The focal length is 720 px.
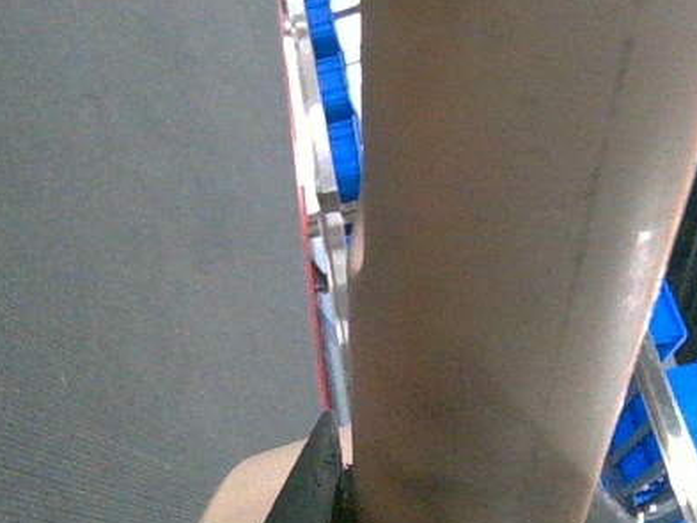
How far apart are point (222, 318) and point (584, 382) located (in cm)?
39.2

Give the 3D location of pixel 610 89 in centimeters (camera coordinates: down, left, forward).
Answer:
(-1.2, -1.9, 5.0)

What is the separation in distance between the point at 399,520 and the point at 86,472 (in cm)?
23.1

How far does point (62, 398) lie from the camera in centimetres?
27.0

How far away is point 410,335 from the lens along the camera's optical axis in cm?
6.1

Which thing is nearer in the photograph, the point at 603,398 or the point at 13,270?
the point at 603,398

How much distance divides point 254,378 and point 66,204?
196mm

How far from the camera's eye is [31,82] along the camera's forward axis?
12.14 inches

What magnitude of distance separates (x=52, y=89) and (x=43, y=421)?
0.153 meters

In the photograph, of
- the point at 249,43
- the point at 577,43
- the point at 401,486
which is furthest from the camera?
the point at 249,43

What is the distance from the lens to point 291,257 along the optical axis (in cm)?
63.8

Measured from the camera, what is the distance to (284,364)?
530 millimetres

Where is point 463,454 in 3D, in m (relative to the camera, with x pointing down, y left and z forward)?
(0.017, -0.010, 0.064)

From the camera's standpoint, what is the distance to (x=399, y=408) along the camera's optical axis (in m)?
0.064

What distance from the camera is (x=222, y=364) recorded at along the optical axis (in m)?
0.420

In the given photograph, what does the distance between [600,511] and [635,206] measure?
0.122 feet

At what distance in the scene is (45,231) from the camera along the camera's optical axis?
28.8cm

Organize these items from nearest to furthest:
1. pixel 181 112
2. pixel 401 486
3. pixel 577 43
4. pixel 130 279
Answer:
pixel 577 43 < pixel 401 486 < pixel 130 279 < pixel 181 112

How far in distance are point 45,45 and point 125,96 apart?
0.070 metres

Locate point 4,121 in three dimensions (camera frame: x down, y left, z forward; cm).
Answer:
(-5.6, 13.6, 28.3)

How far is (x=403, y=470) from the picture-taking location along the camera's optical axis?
2.68 inches

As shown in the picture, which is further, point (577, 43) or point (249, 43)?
point (249, 43)

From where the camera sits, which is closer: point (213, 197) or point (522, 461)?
point (522, 461)
